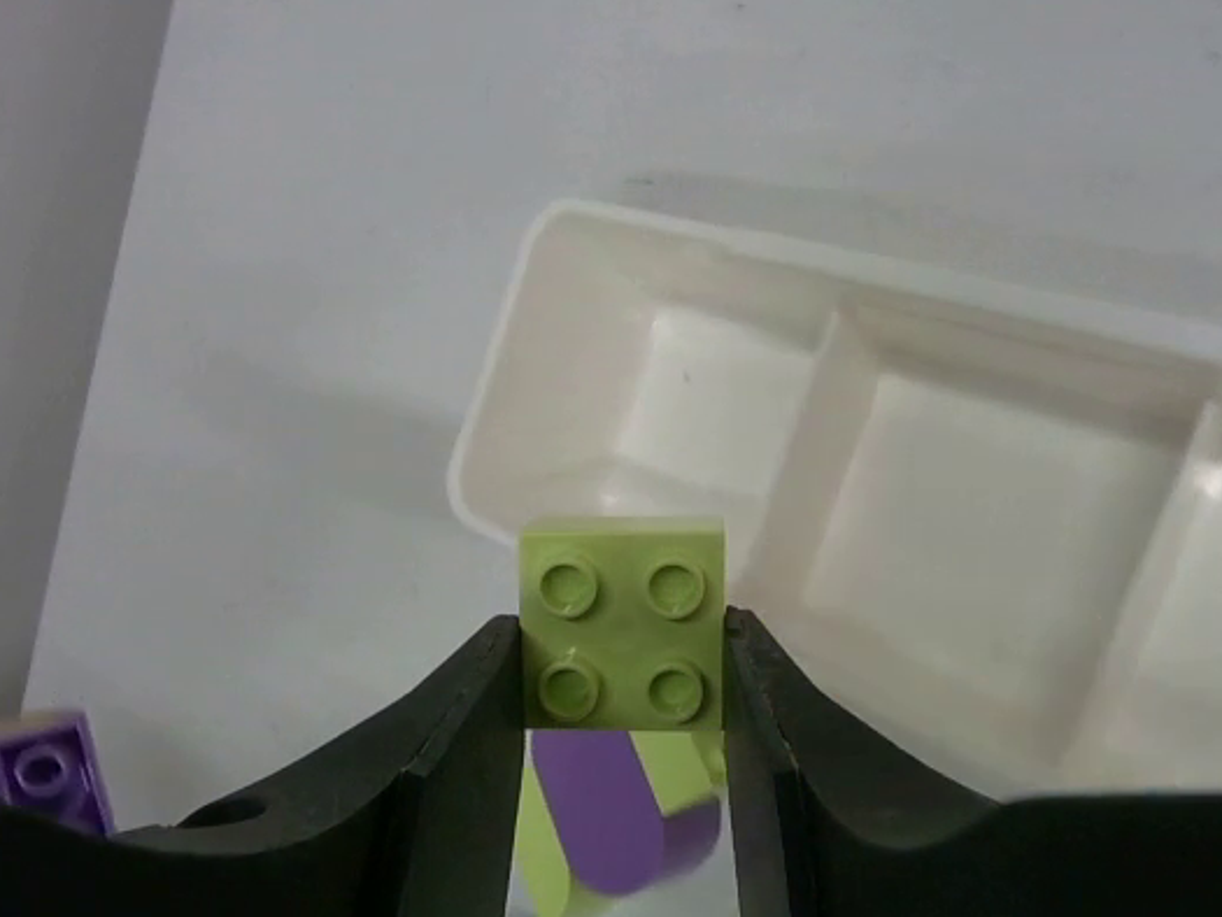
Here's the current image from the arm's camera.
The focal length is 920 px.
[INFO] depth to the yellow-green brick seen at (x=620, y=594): 0.14 metres
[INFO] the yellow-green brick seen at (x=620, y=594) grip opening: 0.03 metres
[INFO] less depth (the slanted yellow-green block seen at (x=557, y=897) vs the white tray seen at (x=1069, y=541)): the white tray
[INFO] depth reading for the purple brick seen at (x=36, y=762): 0.18 metres
